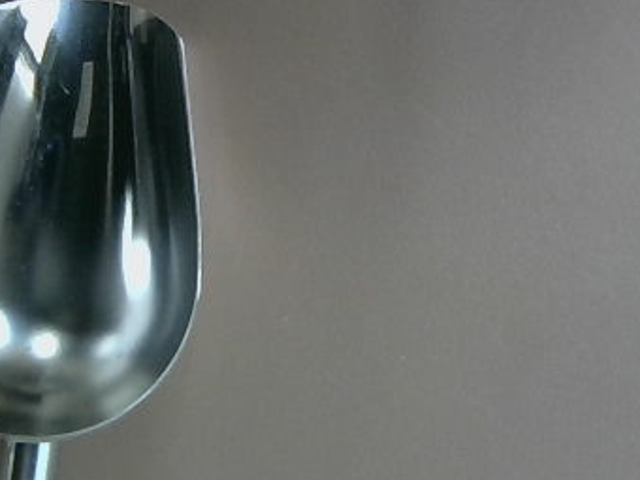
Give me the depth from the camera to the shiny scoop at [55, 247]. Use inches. 11.5 inches
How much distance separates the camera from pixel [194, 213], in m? 0.294 meters
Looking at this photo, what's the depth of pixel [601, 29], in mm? 319 millimeters
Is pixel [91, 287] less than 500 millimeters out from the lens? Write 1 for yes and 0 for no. 1
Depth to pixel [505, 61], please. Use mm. 318 millimeters
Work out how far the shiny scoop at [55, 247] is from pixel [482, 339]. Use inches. 6.2 inches
